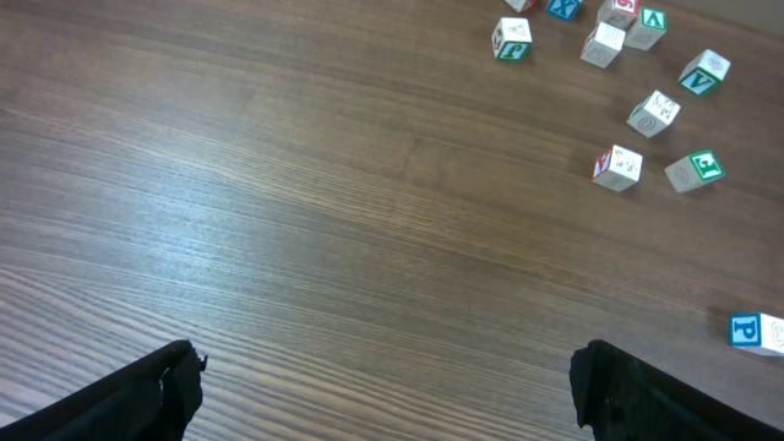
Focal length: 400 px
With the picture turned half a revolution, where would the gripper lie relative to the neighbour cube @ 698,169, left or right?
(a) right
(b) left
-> a
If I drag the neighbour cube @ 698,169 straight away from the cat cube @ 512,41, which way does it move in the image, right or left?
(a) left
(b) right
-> b
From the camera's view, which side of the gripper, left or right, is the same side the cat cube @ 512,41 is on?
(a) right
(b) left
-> a
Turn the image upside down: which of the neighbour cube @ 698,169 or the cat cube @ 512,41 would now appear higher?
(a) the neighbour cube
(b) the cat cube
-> a
